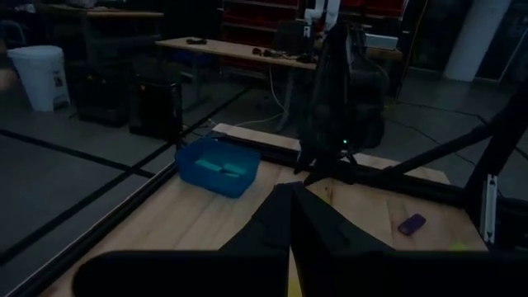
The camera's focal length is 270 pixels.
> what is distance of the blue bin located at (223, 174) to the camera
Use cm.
59.9 centimeters
